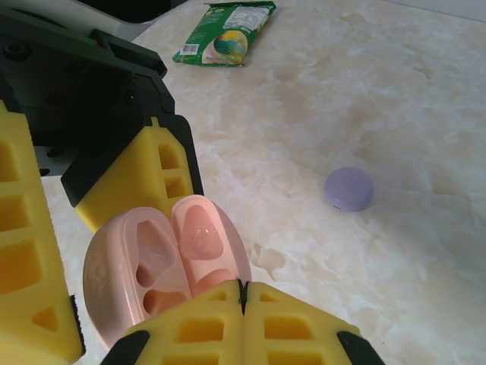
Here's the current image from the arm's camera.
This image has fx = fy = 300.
the wells vs the marble table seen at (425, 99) farther ... the marble table
camera depth of the lilac round disc ... 30.6 cm
estimated width of the lilac round disc ... 4.8 cm
